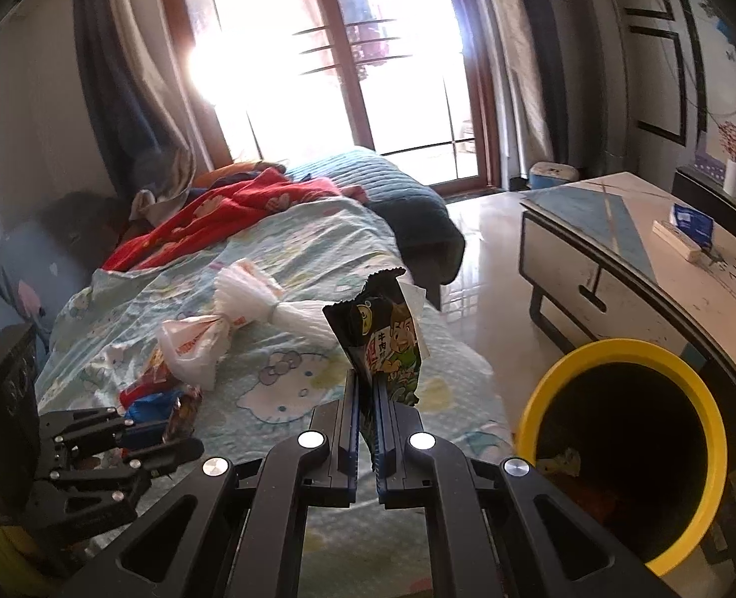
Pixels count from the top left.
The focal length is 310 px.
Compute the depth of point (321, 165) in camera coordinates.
1.23 m

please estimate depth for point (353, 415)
0.09 m

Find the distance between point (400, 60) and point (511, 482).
1.95 m

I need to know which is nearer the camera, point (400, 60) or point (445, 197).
point (400, 60)

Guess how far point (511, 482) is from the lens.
0.06 m

